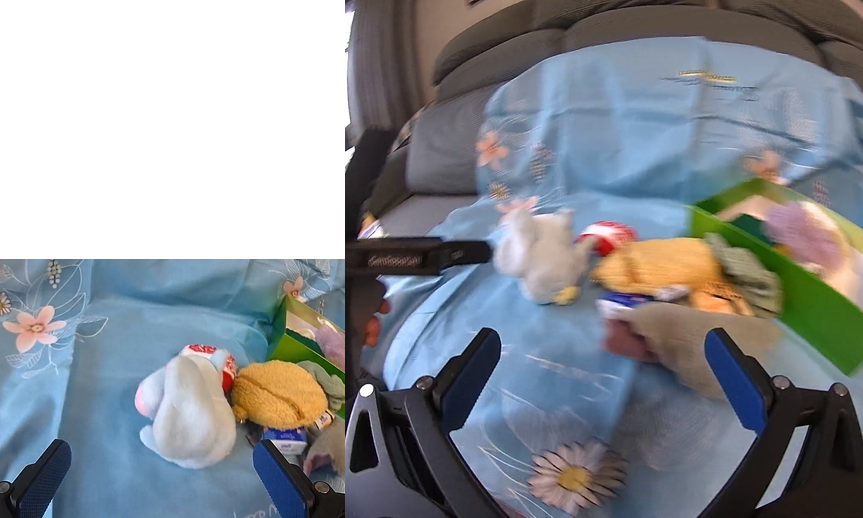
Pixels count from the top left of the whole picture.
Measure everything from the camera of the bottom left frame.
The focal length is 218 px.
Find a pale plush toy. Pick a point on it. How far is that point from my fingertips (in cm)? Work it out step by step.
Where the fingertips would meet: at (162, 433), depth ≈ 13.1 cm
Pale plush toy: at (193, 408), depth ≈ 15.0 cm
Ahead = object depth - fingertip depth = 15.0 - 13.1 = 1.9 cm
Right of the fingertips ≈ 2.2 cm
Down from the fingertips ≈ -1.3 cm
Total distance = √(ahead² + right² + down²) = √(1.9² + 2.2² + (-1.3)²) = 3.2 cm
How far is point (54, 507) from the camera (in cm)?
14.3
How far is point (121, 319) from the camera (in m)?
0.340
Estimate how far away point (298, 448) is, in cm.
19.2
